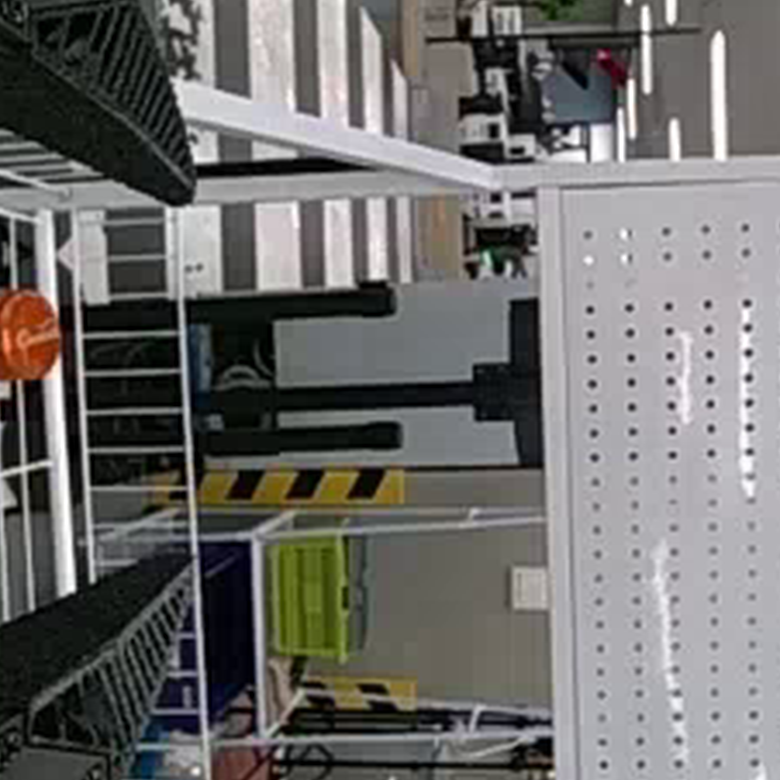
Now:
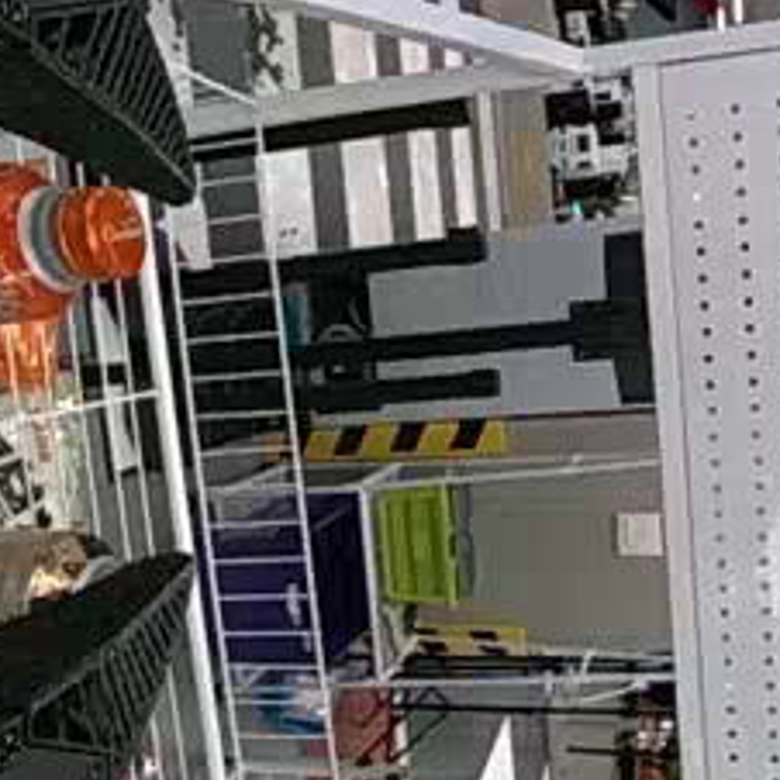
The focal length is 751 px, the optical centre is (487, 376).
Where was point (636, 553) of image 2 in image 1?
[528, 608]
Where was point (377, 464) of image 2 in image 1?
[272, 510]
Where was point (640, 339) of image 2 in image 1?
[539, 403]
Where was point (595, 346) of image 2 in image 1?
[496, 407]
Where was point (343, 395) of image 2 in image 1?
[240, 439]
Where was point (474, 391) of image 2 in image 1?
[375, 443]
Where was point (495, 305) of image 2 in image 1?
[401, 355]
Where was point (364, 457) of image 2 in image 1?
[258, 502]
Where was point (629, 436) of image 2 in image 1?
[524, 494]
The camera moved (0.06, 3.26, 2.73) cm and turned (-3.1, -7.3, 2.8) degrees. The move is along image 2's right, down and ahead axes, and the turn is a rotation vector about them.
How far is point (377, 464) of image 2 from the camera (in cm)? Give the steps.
In image 1: (272, 510)
Lens distortion: small
Without the rotation = (272, 510) rotated by (3.1, 7.3, -2.8) degrees = (379, 473)
Disparity in y = 473 - 464 = 9 px, too small to triangulate
Depth by eye ≈ 224.2 cm
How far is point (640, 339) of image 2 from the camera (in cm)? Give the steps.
In image 1: (539, 403)
Lens distortion: small
Without the rotation = (539, 403) rotated by (3.1, 7.3, -2.8) degrees = (637, 357)
Disparity in y = 357 - 339 = 18 px
Pixels from centre = 357 - 376 = -19 px
Depth = (focal length · move down - pixels from centre · move ahead) / disparity = (751 · 3.26 - (-19) · 2.73) / 18 = (2448.26 - (-51.87)) / 18 = 2500.13 / 18 = 138.9 cm
